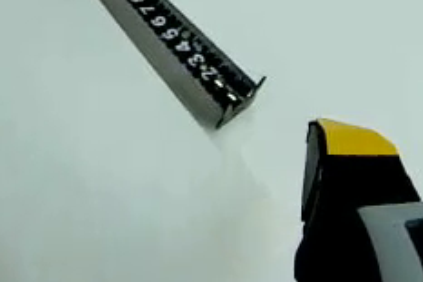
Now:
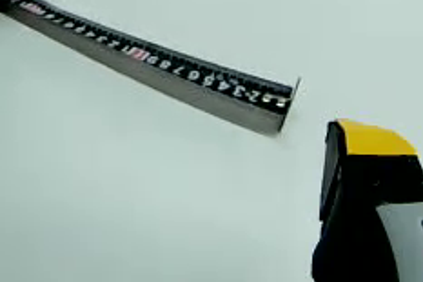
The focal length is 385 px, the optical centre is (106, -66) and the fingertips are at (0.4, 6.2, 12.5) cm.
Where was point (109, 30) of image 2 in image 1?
out of view
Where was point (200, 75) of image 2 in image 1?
[166, 24]
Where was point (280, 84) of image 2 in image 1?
[244, 74]
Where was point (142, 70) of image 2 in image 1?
out of view
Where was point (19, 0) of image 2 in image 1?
out of view
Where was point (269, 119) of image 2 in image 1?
[211, 108]
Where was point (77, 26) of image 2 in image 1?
out of view
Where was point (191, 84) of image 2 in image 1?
[150, 31]
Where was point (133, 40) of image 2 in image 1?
out of view
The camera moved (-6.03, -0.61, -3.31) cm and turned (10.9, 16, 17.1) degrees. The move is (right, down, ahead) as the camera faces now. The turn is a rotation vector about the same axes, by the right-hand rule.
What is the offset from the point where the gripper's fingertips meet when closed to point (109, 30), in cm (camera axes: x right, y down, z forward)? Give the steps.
In image 1: out of view, so can't triangulate
Estimated depth ~ 26.5 cm
Right of the camera = (x - centre x) * depth / focal length = (109 - 106) * 26.5 / 385 = 0.2 cm
Down from the camera = (y - centre y) * depth / focal length = (30 - (-66)) * 26.5 / 385 = 6.6 cm
From the fingertips = (right, down, depth) - fingertips = (0.2, 6.6, 26.5) - (0.4, 6.2, 12.5) = (-0.2, 0.4, 14.0) cm
Would closing now pinch that exact spot? no
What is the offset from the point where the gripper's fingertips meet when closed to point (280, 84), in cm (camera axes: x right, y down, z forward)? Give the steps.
In image 1: (244, 74)
Lens distortion: too large to triangulate
Estimated depth ~ 19.4 cm
Right of the camera ~ 10.1 cm
Down from the camera ~ 8.7 cm
From the fingertips = (right, down, depth) - fingertips = (10.1, 8.7, 19.4) - (0.4, 6.2, 12.5) = (9.7, 2.5, 6.9) cm
Would closing now pinch that exact spot? no
